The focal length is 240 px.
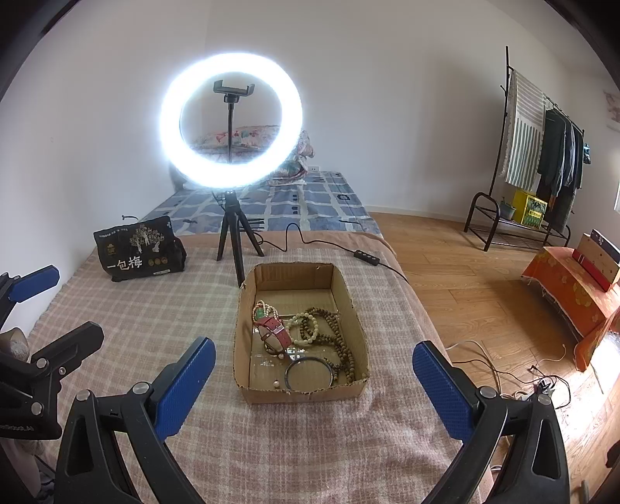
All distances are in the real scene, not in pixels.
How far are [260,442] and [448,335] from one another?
2.732ft

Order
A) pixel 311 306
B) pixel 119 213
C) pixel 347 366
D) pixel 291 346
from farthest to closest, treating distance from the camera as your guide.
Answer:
pixel 119 213 → pixel 311 306 → pixel 291 346 → pixel 347 366

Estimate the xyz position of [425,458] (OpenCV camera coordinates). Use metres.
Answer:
(0.145, 0.242, 0.206)

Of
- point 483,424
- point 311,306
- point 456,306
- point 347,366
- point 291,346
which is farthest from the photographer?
point 456,306

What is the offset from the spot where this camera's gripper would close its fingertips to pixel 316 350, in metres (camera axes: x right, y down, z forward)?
(0.006, 0.093, 0.237)

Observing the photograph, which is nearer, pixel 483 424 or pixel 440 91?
pixel 483 424

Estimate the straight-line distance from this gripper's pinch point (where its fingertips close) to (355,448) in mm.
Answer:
219

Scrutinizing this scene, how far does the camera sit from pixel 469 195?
1736 mm

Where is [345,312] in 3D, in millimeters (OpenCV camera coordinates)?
(56, 74, 401)

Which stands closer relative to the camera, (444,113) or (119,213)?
(119,213)

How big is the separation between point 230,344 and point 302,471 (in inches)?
9.12

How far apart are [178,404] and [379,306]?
0.433 meters

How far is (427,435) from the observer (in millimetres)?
245

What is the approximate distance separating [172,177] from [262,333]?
3.918ft

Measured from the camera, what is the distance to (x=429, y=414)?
269 mm

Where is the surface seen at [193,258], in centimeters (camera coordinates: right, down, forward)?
(-31.4, -3.0, 57.9)

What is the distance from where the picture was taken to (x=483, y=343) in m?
0.756

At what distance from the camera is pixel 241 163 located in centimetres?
40.8

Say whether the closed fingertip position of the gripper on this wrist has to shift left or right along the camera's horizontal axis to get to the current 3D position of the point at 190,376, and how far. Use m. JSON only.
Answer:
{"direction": "left", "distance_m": 0.050}

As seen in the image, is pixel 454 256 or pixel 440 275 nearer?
pixel 440 275

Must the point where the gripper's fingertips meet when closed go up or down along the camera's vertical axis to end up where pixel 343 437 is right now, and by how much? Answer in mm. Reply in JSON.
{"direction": "down", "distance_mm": 176}

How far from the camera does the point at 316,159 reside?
1.610m

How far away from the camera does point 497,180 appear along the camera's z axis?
1403mm

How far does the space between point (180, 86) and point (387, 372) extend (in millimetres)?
585

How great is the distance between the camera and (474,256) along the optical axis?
1343mm

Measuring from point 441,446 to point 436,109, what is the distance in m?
2.005

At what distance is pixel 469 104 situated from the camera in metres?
1.265
